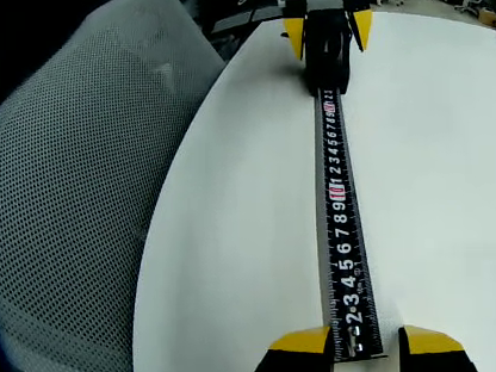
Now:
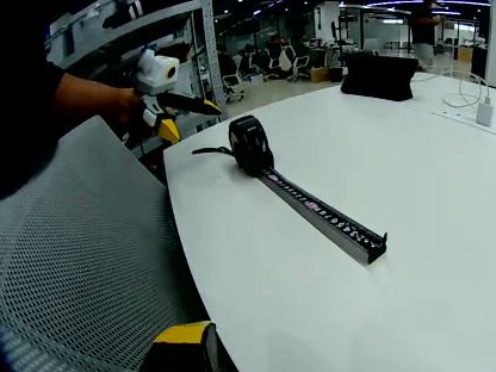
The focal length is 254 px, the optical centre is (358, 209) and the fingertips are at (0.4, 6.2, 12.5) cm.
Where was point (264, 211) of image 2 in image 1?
[288, 140]
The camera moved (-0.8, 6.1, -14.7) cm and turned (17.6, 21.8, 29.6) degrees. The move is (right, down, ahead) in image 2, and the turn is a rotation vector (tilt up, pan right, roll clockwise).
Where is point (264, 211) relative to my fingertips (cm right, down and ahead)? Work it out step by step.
Same point in image 1: (288, 140)
Lens distortion: small
Corrected for the turn = (288, 140) rotated by (-17.6, -21.8, -29.6) degrees = (160, 292)
Disparity in x = 160 - 264 = -104 px
Pixels from centre = 160 - 358 = -198 px
Depth = (focal length * move right - pixels from centre * move ahead) / disparity = (254 * (-0.8) - (-198) * (-14.7)) / (-104) = (-203.2 - 2910.6) / (-104) = -3113.8 / (-104) = 29.9 cm
Right of the camera ~ -11.7 cm
Down from the camera ~ 0.3 cm
Offset = (right, down, depth) - fingertips = (-11.7, 0.3, 29.9) - (0.4, 6.2, 12.5) = (-12.1, -5.9, 17.4) cm
Between the fingers? no
